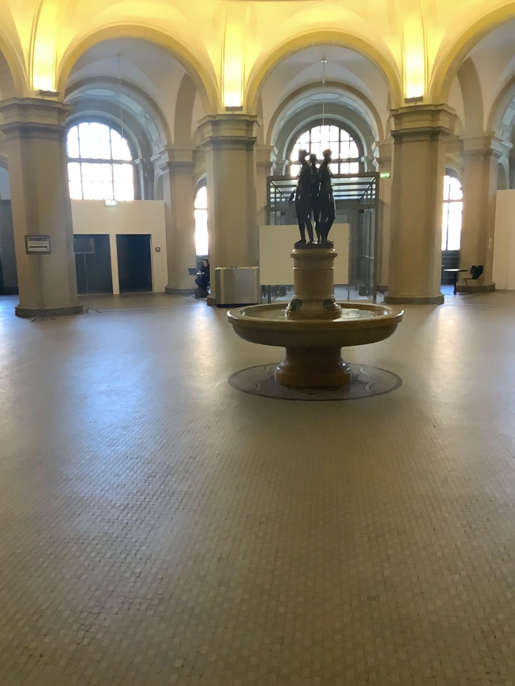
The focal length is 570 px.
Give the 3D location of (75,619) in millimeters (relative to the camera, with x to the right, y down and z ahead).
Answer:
(-751, 1176, 2361)

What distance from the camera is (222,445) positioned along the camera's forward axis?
4.40 metres

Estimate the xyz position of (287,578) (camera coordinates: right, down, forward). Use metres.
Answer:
(0.14, 1.12, 2.62)

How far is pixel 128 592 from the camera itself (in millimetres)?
2537

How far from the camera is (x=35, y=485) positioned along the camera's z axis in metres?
3.71

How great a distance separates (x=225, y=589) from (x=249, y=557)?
0.29 m

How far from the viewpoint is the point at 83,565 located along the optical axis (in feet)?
9.06

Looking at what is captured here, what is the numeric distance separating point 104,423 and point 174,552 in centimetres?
228

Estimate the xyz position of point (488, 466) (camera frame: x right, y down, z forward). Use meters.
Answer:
(1.61, 0.91, 3.95)

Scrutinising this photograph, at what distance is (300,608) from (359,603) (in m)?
0.26

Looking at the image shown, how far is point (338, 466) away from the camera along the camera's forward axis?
3.96m

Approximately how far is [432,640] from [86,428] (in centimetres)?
337

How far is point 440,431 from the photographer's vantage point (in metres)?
4.64

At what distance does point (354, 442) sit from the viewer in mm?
4430

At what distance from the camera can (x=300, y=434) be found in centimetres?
462

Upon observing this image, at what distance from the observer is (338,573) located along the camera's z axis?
104 inches

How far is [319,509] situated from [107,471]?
1514 mm
